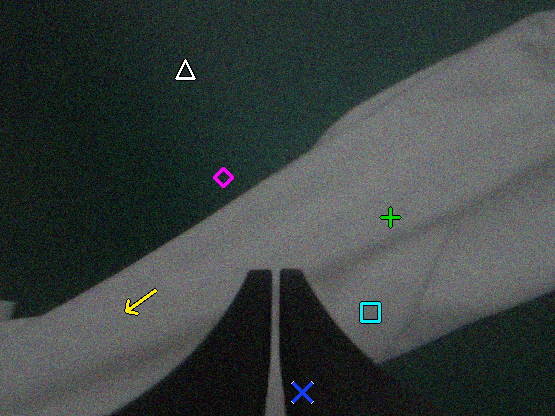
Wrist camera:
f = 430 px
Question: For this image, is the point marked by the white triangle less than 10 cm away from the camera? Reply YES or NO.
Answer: NO

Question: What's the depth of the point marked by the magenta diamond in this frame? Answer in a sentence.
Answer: That's 26.0 cm.

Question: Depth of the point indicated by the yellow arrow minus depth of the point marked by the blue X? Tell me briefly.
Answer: 18.3 cm, approximately.

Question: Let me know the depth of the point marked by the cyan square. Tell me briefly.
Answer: Roughly 23.9 cm.

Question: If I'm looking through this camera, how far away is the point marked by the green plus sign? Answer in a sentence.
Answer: The point marked by the green plus sign sits about 24.3 cm away.

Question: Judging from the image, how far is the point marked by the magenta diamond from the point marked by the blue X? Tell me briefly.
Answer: About 20.2 cm.

